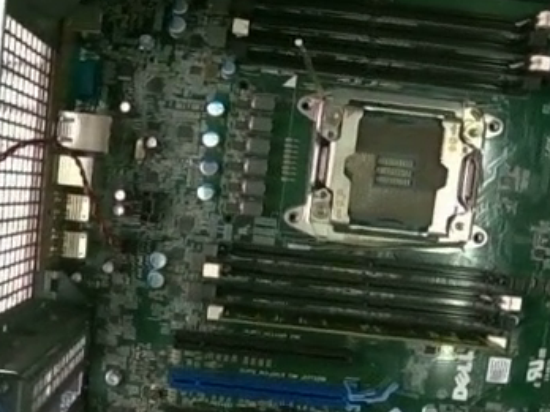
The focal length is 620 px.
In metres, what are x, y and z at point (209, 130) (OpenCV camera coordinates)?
(-0.033, -0.038, 0.314)

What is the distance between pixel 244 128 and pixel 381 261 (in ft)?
0.317

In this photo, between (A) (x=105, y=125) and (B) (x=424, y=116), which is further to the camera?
(B) (x=424, y=116)

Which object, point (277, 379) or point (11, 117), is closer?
point (11, 117)

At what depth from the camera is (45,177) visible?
0.275 m

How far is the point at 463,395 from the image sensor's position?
12.86 inches

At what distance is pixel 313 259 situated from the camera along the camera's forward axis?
1.042 feet

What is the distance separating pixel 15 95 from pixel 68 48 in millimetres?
65

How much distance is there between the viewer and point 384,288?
0.321 metres

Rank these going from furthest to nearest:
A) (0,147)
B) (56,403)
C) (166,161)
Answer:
(166,161) → (56,403) → (0,147)

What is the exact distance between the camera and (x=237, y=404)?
0.320m

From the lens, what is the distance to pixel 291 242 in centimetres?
31.9

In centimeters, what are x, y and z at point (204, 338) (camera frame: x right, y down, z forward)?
(-3.6, 6.7, 31.0)

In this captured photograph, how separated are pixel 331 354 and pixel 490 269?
0.305 ft

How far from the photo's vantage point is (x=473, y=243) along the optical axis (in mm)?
324

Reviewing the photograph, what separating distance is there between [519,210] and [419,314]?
7.3 centimetres

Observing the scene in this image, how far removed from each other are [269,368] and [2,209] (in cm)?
15.9

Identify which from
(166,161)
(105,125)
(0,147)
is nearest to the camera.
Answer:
(0,147)

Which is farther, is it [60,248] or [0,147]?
[60,248]

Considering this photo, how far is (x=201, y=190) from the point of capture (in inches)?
12.08

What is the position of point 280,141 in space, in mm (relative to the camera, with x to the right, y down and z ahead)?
(2, -32, 317)

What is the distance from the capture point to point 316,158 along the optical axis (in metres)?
0.314

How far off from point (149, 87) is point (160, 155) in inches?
1.35
